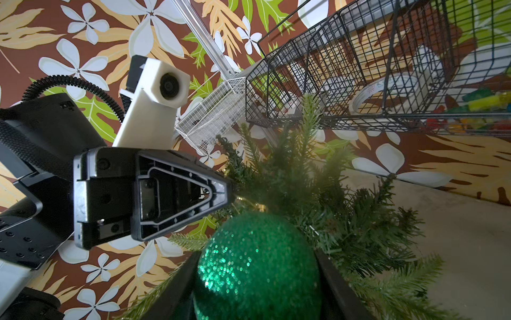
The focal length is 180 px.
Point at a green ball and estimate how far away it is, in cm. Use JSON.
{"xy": [258, 280], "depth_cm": 6.4}
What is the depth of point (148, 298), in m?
0.147
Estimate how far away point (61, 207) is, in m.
0.184
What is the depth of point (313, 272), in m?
0.072
